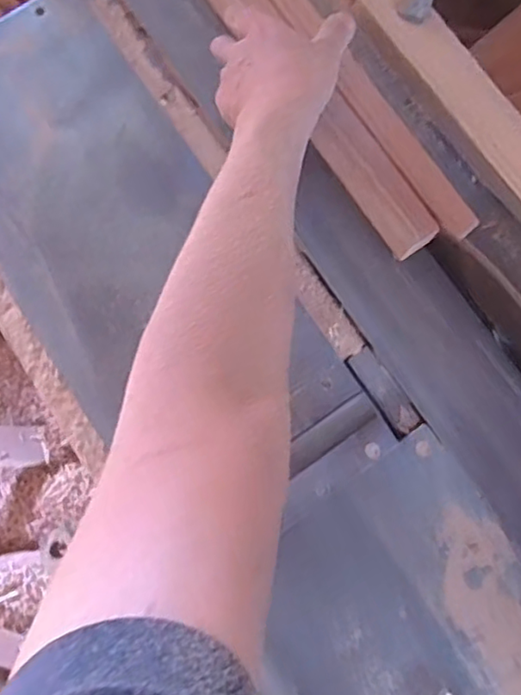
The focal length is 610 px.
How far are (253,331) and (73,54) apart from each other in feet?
1.422

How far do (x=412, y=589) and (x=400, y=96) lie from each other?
1.438 ft

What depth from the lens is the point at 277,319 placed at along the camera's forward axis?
30.9 centimetres

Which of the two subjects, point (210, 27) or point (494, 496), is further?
point (210, 27)

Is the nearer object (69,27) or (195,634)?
(195,634)

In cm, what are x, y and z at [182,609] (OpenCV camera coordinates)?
(-2.2, 7.5, 18.4)

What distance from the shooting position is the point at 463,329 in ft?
1.750

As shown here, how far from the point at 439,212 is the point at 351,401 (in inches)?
7.00

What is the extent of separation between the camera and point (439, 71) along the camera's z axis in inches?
20.46

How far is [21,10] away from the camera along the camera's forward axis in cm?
58.9

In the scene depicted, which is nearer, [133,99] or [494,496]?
[494,496]

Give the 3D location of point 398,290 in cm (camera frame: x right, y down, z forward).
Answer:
(12.4, -5.1, 54.0)

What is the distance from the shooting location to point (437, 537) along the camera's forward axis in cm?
51.7

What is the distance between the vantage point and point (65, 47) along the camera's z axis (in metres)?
0.576

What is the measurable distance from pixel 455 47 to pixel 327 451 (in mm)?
380

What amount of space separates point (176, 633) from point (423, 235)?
0.398m

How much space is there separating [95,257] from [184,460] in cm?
37.3

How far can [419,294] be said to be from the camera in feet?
1.769

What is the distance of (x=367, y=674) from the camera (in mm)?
509

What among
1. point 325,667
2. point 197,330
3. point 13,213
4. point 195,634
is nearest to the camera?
point 195,634

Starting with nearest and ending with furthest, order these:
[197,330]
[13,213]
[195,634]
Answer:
[195,634] < [197,330] < [13,213]

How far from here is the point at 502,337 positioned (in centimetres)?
52.6

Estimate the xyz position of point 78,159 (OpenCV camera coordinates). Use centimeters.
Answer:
(-16.8, -17.5, 56.3)
